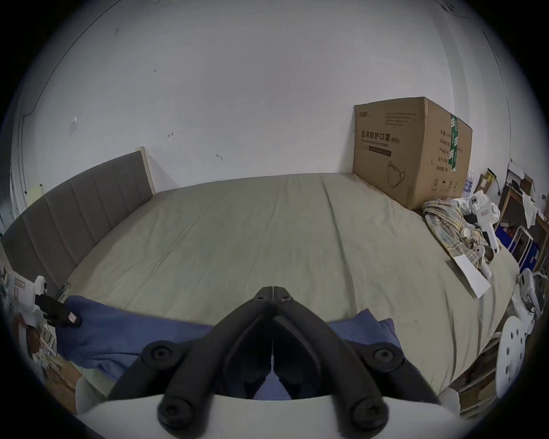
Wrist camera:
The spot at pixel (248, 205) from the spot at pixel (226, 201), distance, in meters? around 0.122 m
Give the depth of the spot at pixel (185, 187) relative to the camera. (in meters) around 1.020 m
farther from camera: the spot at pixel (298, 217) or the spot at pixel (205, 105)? the spot at pixel (205, 105)
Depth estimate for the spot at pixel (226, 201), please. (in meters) around 0.708 m
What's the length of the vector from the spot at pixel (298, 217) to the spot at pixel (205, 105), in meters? around 0.916 m
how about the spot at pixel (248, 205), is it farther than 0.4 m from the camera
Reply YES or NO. YES
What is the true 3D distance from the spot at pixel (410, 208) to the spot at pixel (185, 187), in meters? around 1.330 m
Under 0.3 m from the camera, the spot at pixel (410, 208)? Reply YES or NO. NO
